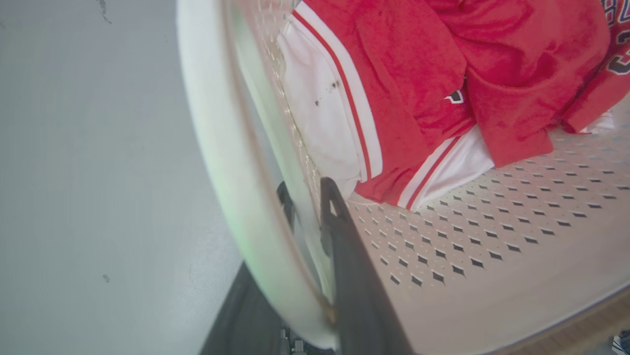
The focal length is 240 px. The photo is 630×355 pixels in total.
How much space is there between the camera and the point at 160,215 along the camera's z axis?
38.7 cm

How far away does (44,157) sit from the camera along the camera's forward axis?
365mm

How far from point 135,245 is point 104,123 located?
7.92 inches

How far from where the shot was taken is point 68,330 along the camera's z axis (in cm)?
39.3

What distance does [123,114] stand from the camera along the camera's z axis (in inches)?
14.48

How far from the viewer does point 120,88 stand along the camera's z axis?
1.192 ft

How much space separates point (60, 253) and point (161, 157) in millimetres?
244

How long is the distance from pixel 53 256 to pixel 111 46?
1.180 feet

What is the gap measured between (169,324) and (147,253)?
0.13 meters

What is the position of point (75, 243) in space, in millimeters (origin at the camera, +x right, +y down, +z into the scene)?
(-397, 121, 382)

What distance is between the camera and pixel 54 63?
0.35m

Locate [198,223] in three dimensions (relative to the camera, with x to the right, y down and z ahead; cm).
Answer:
(-18.7, 8.6, 39.0)

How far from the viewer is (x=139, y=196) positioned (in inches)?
15.06

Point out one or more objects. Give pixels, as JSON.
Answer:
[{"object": "white handle", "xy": [216, 147]}]

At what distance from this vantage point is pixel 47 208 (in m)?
0.37
